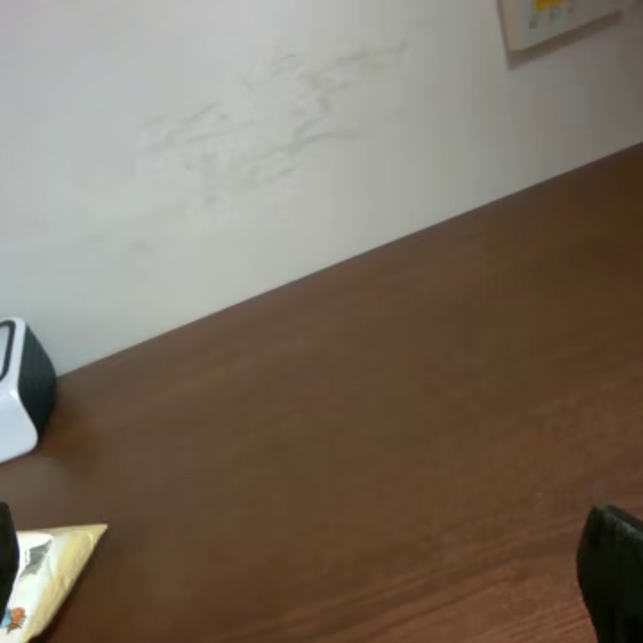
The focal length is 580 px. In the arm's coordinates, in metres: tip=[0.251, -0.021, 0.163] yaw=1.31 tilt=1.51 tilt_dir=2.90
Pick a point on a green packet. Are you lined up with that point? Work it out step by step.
Green packet: pixel (56, 551)
Where the gripper would land if lowered straight down: below the image
Offset right in the image ~ -0.195 m
Offset up in the image ~ 0.159 m
Image right, in the arm's axes = (cos(yaw), sin(yaw)) = (cos(1.31), sin(1.31)) = (0.258, 0.966)
Image up, in the arm's axes = (-sin(yaw), cos(yaw)) = (-0.966, 0.258)
Move = offset right * image right + offset up * image up = -0.195 * (0.258, 0.966) + 0.159 * (-0.966, 0.258) = (-0.204, -0.147) m
Goal = tip + move = (0.251, -0.021) + (-0.204, -0.147) = (0.047, -0.168) m
Distance to move = sqrt((-0.204)**2 + (-0.147)**2) = 0.251 m
Lined up (within 0.02 m)? 0.251 >= 0.02, so no
